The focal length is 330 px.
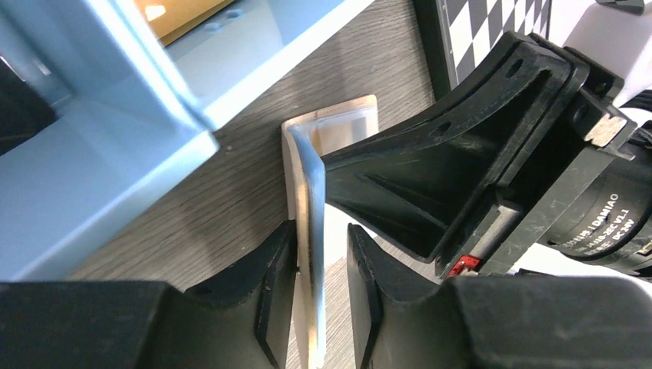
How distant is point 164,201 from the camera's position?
0.132 metres

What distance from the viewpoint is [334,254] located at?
0.762 ft

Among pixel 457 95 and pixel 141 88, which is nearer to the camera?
pixel 141 88

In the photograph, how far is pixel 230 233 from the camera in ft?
0.527

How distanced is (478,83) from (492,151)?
3.1cm

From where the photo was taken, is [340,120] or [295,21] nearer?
[295,21]

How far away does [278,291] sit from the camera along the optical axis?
0.088 m

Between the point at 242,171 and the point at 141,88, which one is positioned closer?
the point at 141,88

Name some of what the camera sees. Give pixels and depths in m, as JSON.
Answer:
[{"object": "blue plastic compartment tray", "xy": [116, 154], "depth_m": 0.058}, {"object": "pale upright leaf", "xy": [311, 185], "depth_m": 0.124}]

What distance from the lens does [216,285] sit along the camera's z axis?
0.076 meters

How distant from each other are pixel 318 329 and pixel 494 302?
0.361 ft

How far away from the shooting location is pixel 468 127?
0.409 ft

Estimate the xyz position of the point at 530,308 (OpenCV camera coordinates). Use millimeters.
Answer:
(20, 12, 32)

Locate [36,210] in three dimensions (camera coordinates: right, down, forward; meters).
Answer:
(-0.047, 0.004, 0.054)

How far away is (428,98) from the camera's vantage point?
28.7cm

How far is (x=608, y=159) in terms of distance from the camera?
10.5 cm

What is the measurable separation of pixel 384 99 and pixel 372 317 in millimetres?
197

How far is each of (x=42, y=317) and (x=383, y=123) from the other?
22.9cm
